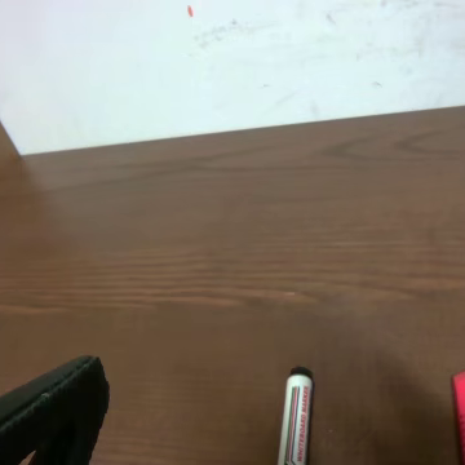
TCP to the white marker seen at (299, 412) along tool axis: 0.101 metres.
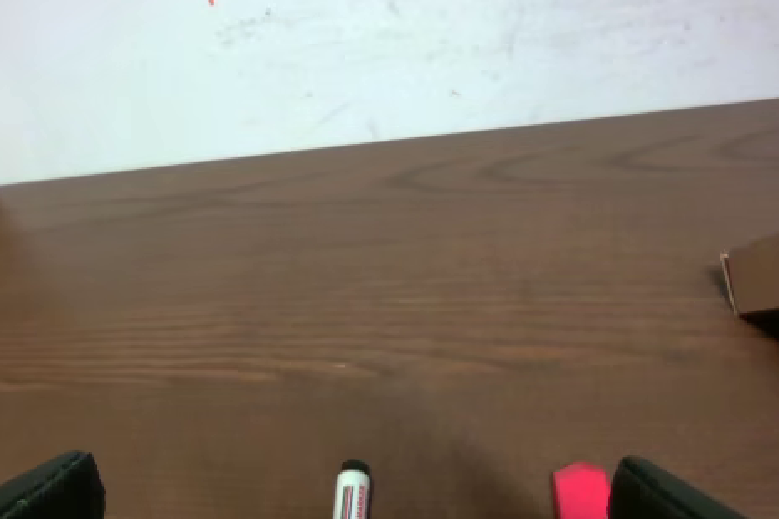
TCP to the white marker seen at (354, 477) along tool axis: 0.123 metres.
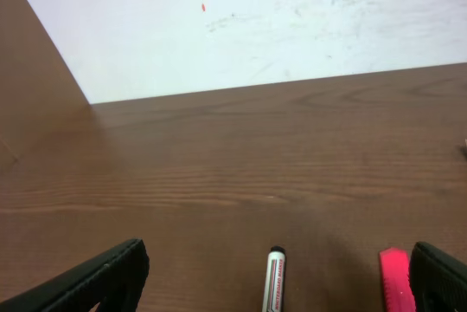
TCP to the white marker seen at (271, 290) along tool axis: 0.089 metres.
